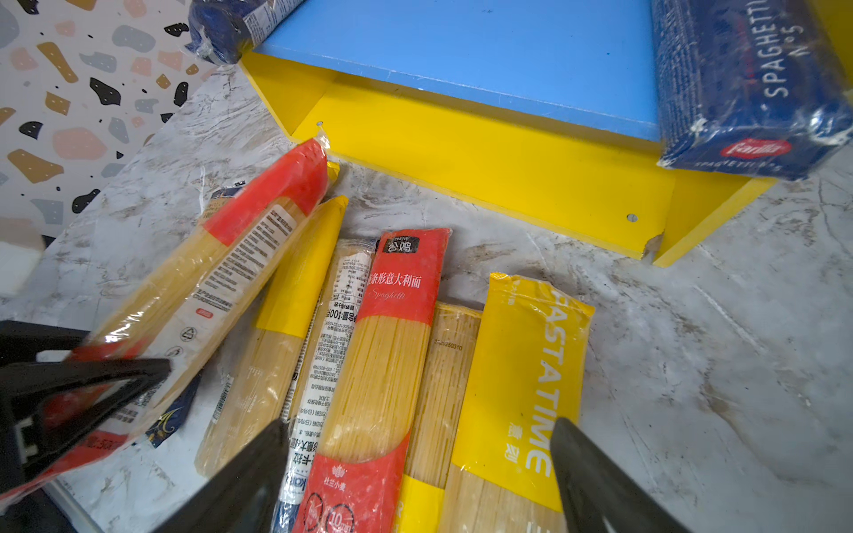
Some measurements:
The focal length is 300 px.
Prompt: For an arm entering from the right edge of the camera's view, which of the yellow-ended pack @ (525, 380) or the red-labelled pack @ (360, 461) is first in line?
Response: the yellow-ended pack

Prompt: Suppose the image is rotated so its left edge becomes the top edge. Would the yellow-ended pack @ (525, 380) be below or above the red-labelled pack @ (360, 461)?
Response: below

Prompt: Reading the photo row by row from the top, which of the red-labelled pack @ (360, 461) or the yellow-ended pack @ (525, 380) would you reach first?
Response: the yellow-ended pack

